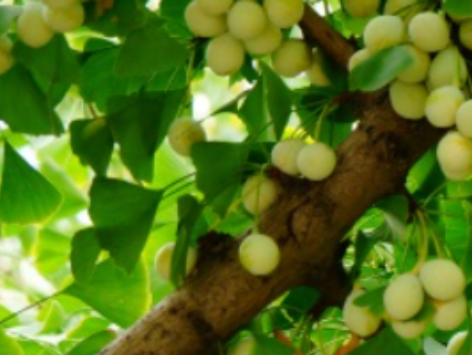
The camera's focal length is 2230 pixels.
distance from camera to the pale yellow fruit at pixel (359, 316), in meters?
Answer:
Around 1.295 meters.
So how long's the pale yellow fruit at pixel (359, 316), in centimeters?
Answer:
I make the pale yellow fruit at pixel (359, 316) about 2.6 centimeters.
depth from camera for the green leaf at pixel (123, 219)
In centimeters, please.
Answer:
The camera is 130.5 centimeters from the green leaf at pixel (123, 219).
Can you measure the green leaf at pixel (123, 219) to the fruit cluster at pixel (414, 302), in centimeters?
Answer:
I'd say 18.7 centimeters.
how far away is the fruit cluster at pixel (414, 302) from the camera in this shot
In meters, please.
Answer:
Its depth is about 1.239 meters.
